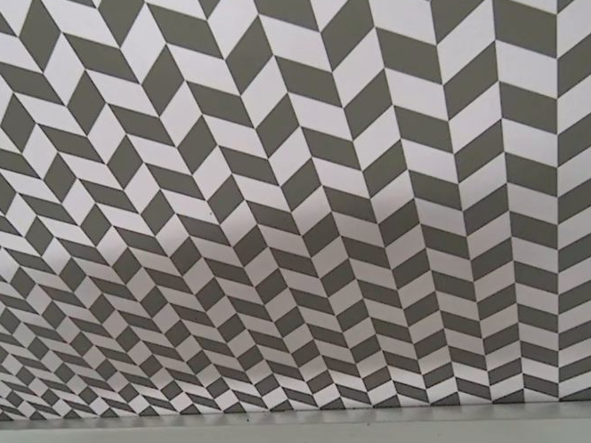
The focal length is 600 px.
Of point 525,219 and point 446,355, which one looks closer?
point 525,219

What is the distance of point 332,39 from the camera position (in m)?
0.291

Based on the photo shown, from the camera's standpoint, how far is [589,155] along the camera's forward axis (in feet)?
1.051

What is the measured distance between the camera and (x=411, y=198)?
1.150ft

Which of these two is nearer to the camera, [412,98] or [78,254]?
[412,98]

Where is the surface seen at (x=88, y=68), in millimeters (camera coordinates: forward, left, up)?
(313, 108, 72)

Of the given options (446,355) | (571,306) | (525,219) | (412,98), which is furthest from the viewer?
(446,355)

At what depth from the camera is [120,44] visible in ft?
0.990

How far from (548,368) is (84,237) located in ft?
1.129

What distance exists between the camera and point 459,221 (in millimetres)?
358

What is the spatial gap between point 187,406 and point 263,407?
0.244ft

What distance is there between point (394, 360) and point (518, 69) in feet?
0.778

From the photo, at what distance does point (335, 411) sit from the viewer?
0.512m

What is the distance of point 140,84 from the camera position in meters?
0.317

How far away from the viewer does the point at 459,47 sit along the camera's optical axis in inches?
11.37

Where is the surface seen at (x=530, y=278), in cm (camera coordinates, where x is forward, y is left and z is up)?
(38.4, -14.4, -3.6)

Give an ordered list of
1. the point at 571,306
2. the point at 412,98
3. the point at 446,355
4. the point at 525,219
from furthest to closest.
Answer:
the point at 446,355 > the point at 571,306 > the point at 525,219 > the point at 412,98

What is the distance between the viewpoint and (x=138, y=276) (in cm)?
42.9

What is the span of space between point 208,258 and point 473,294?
176 mm

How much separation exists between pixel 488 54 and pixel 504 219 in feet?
0.329

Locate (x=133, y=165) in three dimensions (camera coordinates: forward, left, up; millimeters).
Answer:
(357, 97, 30)

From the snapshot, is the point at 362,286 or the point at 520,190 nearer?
the point at 520,190

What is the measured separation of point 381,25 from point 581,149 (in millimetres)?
120
